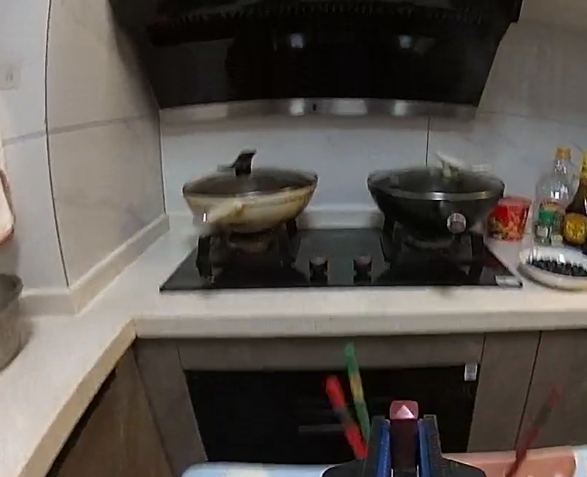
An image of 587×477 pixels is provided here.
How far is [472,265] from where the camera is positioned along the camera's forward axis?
953 mm

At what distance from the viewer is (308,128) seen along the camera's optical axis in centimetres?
127.5

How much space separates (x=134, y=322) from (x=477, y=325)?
25.40 inches

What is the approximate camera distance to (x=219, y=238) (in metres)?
1.098

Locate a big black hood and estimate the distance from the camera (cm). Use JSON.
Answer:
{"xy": [323, 6], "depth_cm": 90.3}

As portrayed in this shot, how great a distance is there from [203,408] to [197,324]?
20.9 centimetres

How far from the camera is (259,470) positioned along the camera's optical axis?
471 mm

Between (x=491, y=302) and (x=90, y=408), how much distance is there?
29.25 inches

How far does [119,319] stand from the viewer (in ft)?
2.639

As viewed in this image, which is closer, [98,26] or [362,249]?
[98,26]

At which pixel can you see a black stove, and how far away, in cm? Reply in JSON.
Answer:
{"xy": [341, 269], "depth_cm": 97.3}

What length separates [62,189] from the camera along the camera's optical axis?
2.653ft

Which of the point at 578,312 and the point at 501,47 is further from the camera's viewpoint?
the point at 501,47

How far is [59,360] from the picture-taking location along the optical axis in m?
0.669

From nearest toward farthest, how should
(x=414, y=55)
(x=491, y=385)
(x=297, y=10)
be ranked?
(x=491, y=385) → (x=297, y=10) → (x=414, y=55)

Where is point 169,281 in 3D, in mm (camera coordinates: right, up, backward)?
(-271, -85, -949)

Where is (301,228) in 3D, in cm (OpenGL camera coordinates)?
(2.2, 2.8, -127.7)

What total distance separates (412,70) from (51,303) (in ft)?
3.286

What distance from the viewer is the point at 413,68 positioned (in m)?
1.087
